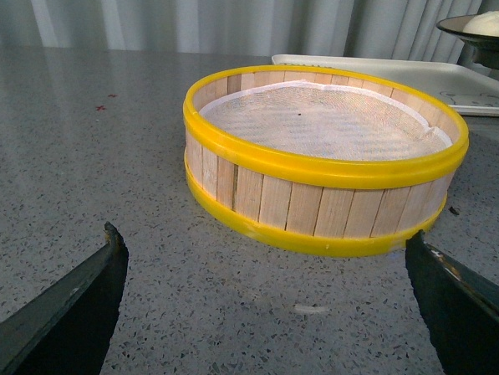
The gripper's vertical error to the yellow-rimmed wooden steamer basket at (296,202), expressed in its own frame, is 4.0 cm down.
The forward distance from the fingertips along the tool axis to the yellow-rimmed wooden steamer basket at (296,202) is 8.4 cm.
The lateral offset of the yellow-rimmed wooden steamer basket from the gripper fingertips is 2.8 cm to the right.
